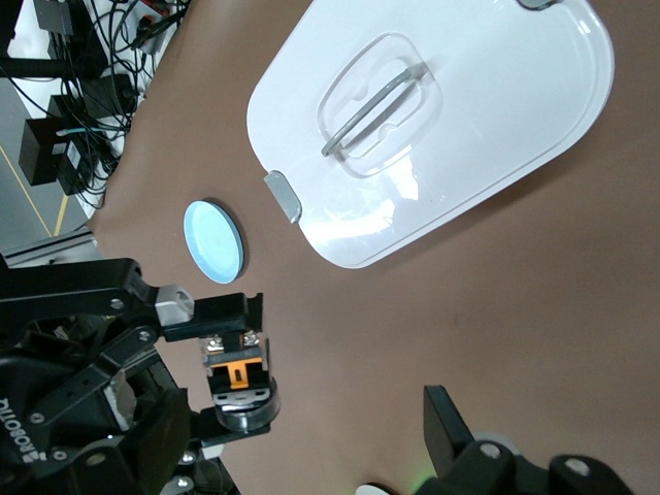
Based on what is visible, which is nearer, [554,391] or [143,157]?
[554,391]

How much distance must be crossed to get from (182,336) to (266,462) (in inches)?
39.32

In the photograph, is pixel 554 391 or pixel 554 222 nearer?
pixel 554 222

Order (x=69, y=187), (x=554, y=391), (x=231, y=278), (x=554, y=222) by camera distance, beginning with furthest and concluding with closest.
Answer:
(x=69, y=187) → (x=231, y=278) → (x=554, y=391) → (x=554, y=222)

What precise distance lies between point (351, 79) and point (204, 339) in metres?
0.269

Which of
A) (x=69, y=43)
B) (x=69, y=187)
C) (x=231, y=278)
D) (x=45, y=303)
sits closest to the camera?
(x=45, y=303)

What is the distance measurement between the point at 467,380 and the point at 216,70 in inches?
25.97

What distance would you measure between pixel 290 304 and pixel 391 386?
0.246m

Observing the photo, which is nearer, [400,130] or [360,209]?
[400,130]

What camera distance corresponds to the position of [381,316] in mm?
651

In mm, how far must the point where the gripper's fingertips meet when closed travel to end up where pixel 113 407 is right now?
140

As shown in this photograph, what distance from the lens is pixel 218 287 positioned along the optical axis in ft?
3.059

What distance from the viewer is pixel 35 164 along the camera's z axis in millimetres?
1110

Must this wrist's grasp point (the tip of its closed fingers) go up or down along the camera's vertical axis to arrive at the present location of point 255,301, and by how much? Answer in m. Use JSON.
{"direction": "up", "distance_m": 0.024}

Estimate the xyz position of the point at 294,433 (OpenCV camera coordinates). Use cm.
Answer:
(-9.0, 43.6, 93.9)

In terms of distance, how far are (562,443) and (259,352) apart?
1.597 ft

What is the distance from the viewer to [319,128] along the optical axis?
1.365ft

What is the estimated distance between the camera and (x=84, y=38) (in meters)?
0.927

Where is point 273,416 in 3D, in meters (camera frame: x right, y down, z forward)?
(-0.043, 0.122, 0.290)

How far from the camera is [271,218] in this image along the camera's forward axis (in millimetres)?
737

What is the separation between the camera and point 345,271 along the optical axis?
0.666m

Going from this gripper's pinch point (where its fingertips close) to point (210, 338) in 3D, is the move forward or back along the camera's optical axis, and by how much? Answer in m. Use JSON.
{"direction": "forward", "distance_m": 0.090}

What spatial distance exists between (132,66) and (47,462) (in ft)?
2.801

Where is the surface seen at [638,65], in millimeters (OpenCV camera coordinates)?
(280, -168, 362)

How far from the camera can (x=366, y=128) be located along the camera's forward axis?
0.383 metres

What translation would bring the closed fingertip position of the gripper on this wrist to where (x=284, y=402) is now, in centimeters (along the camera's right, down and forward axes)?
(-10.1, 29.6, 75.9)

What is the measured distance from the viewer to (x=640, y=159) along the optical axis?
382mm
